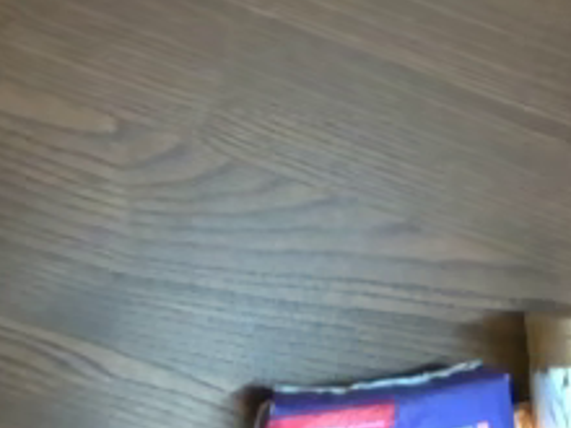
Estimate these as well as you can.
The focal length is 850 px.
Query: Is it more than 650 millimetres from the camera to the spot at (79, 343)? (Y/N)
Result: N
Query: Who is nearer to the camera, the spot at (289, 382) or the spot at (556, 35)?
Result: the spot at (289, 382)
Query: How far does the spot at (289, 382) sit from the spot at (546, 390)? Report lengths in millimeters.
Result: 136 millimetres
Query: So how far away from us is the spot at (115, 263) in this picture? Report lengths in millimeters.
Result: 456 millimetres
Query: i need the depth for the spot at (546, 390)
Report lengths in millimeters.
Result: 461 millimetres
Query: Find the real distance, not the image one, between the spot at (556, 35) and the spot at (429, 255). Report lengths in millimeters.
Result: 169 millimetres
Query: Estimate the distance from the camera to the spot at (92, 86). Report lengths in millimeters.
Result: 468 millimetres
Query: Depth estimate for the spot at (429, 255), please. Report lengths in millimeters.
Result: 509 millimetres
